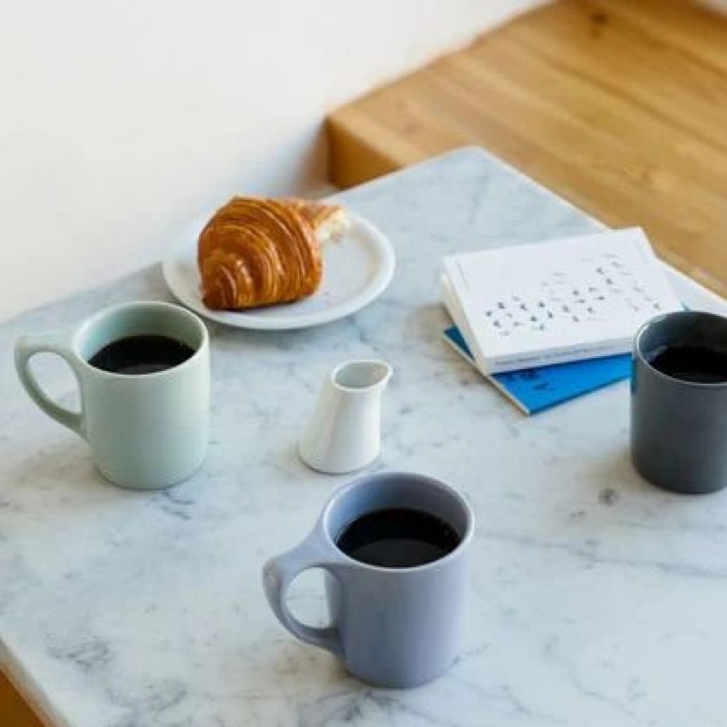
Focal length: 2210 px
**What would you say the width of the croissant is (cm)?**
I'd say 8 cm.

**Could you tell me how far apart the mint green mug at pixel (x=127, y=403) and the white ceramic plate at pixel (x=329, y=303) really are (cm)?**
Close to 24 cm.

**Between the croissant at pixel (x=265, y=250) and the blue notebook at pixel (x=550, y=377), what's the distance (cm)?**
Best guess: 22 cm.

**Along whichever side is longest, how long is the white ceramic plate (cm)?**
Around 16 cm, longest side.

